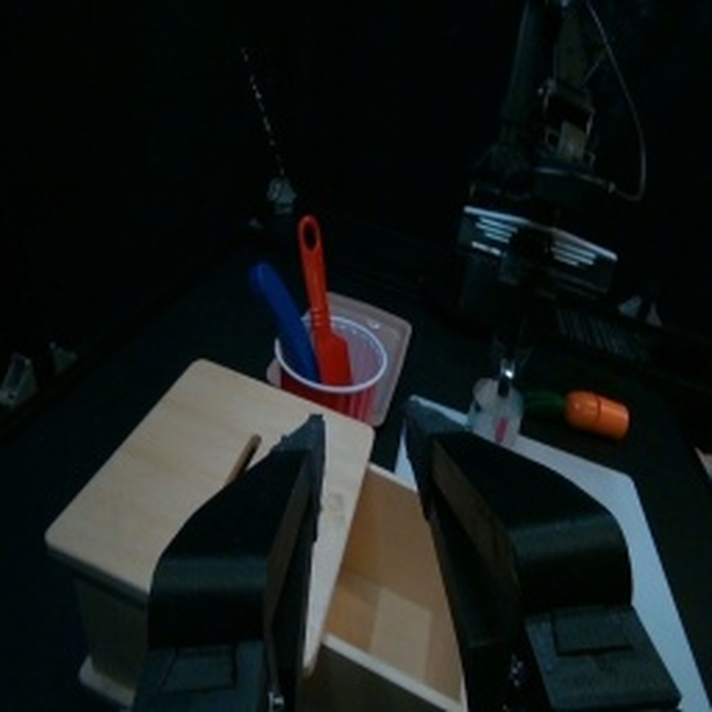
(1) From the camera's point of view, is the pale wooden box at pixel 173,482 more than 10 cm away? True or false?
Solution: True
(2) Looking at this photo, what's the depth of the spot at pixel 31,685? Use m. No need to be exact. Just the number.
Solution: 0.29
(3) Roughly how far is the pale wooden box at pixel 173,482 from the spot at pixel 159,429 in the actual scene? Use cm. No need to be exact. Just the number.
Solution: 4
